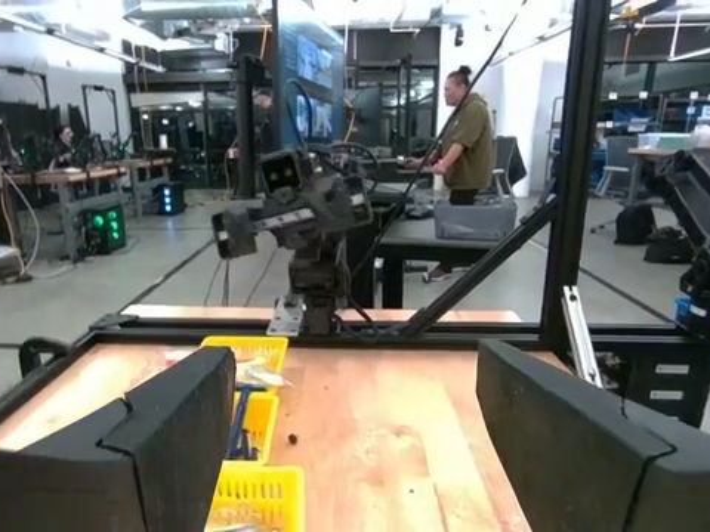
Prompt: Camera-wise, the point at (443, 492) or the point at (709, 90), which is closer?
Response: point at (443, 492)

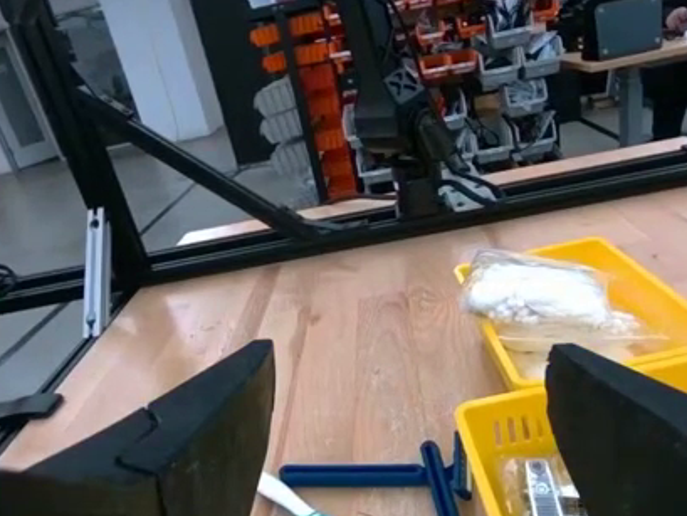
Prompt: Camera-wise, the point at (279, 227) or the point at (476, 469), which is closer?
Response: point at (476, 469)

